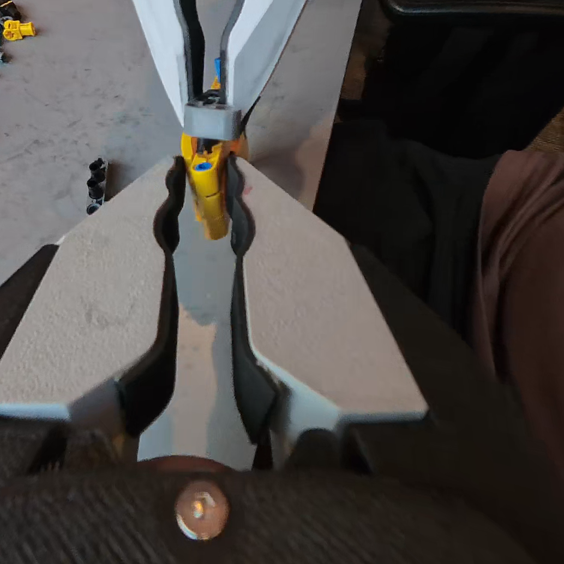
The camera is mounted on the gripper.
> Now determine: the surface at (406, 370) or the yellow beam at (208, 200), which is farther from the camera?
the yellow beam at (208, 200)
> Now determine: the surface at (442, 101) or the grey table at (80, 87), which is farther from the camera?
the surface at (442, 101)
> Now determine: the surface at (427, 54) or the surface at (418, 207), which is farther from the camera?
the surface at (427, 54)
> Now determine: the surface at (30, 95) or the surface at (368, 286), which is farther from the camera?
the surface at (30, 95)
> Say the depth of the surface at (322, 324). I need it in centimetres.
about 8.2 cm
